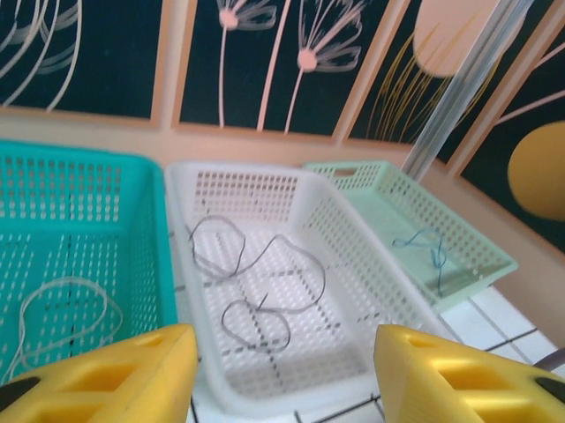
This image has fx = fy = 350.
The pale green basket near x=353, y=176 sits 74.1cm from the camera.
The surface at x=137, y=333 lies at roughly 34.4cm from the camera.
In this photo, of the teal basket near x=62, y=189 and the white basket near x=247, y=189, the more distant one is the white basket.
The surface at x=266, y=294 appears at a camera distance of 47.2cm.
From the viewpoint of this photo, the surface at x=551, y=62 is 62.3cm away.
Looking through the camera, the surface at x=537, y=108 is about 64.4cm away.
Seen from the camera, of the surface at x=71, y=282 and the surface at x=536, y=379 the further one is the surface at x=71, y=282.
